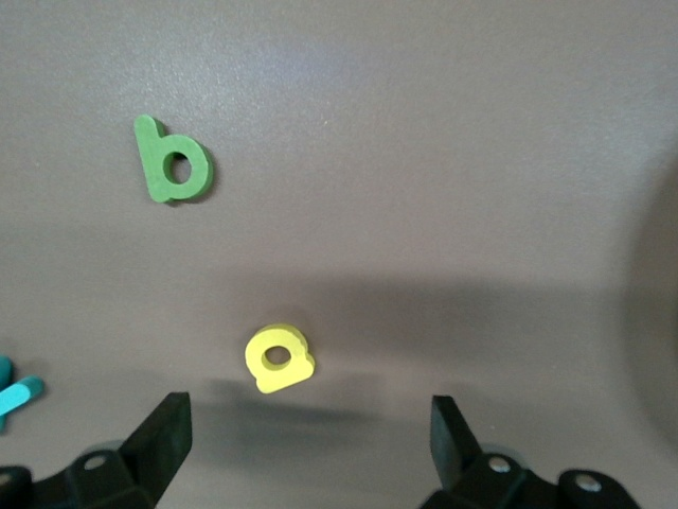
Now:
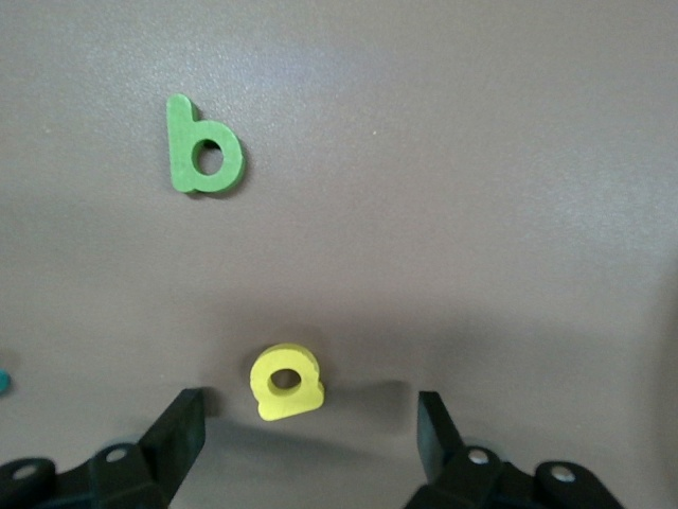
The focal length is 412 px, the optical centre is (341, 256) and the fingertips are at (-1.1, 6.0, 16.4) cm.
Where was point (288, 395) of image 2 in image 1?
[281, 369]
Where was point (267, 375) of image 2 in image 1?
[260, 354]
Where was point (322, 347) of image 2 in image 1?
[307, 323]
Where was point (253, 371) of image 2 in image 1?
[247, 351]
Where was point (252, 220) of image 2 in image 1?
[227, 217]
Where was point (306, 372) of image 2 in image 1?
[294, 347]
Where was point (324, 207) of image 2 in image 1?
[290, 197]
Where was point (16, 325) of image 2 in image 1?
[40, 337]
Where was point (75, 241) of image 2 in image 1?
[77, 257]
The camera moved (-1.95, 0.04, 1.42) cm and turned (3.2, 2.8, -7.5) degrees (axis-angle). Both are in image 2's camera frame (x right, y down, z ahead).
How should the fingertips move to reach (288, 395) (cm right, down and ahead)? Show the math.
In image 1: (281, 369)
Lens distortion: small
Corrected for the turn = (281, 369) rotated by (-3.2, -2.8, 7.5) degrees = (243, 385)
Disparity in x = 243 - 288 = -45 px
Pixels from centre = 243 - 341 = -98 px
Depth = (focal length * move right - pixels from centre * move ahead) / disparity = (412 * (-1.95) - (-98) * 1.42) / (-45) = (-803.4 - (-139.16)) / (-45) = -664.24 / (-45) = 14.8 cm
Right of the camera = (x - centre x) * depth / focal length = (288 - 341) * 14.8 / 412 = -1.9 cm
Down from the camera = (y - centre y) * depth / focal length = (395 - 256) * 14.8 / 412 = 5.0 cm
Offset = (right, down, depth) - fingertips = (-1.9, 5.0, 14.8) - (-1.1, 6.0, 16.4) = (-0.8, -1.0, -1.6) cm
Between the fingers? maybe
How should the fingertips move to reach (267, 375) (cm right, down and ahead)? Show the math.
In image 1: (260, 354)
Lens distortion: small
Corrected for the turn = (260, 354) rotated by (-3.2, -2.8, 7.5) degrees = (224, 367)
Disparity in x = 224 - 267 = -43 px
Pixels from centre = 224 - 341 = -117 px
Depth = (focal length * move right - pixels from centre * move ahead) / disparity = (412 * (-1.95) - (-117) * 1.42) / (-43) = (-803.4 - (-166.14)) / (-43) = -637.26 / (-43) = 14.8 cm
Right of the camera = (x - centre x) * depth / focal length = (267 - 341) * 14.8 / 412 = -2.7 cm
Down from the camera = (y - centre y) * depth / focal length = (375 - 256) * 14.8 / 412 = 4.3 cm
Offset = (right, down, depth) - fingertips = (-2.7, 4.3, 14.8) - (-1.1, 6.0, 16.4) = (-1.6, -1.7, -1.6) cm
Between the fingers? no
